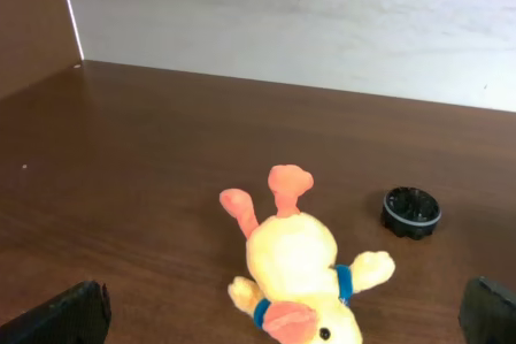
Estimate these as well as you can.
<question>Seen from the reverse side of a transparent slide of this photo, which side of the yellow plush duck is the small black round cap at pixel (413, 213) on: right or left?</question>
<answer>Left.</answer>
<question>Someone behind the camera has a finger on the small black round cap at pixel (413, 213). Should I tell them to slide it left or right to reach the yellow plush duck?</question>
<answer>Left.</answer>
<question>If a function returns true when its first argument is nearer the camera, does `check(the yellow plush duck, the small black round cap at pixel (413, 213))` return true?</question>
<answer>Yes.</answer>
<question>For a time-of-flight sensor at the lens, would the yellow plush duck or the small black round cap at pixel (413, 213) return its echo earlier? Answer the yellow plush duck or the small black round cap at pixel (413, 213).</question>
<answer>The yellow plush duck.</answer>
